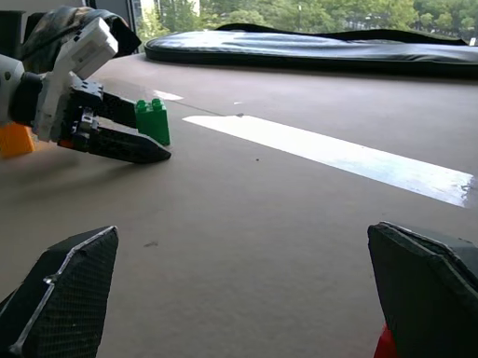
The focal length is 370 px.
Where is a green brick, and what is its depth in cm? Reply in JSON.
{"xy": [150, 114], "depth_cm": 35.9}
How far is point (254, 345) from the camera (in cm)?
17.5
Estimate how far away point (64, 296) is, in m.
0.069
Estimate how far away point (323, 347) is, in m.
0.171
